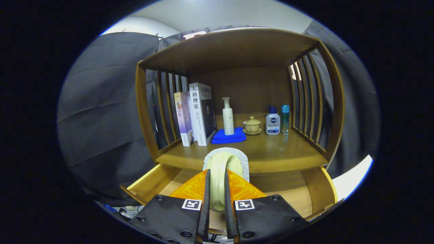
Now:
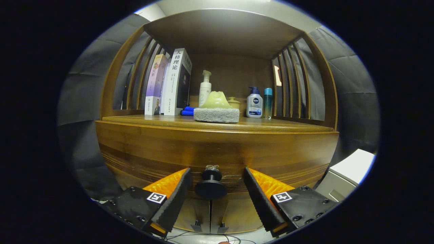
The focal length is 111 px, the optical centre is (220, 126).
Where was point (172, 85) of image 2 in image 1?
[199, 122]
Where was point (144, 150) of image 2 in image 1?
hidden
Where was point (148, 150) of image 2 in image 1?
hidden
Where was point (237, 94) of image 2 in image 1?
[257, 109]
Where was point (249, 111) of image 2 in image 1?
[267, 130]
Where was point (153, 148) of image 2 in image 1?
hidden
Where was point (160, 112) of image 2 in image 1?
[196, 140]
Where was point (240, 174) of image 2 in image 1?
hidden
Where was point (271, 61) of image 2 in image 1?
[287, 67]
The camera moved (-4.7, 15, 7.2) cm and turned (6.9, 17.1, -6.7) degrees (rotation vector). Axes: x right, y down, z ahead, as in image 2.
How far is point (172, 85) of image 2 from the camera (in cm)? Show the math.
Match in image 1: (199, 122)
Lens distortion: too large to triangulate
Estimated depth ~ 28.0 cm
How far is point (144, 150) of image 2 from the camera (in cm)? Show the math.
Match in image 1: hidden, so can't triangulate
Estimated depth ~ 13.9 cm
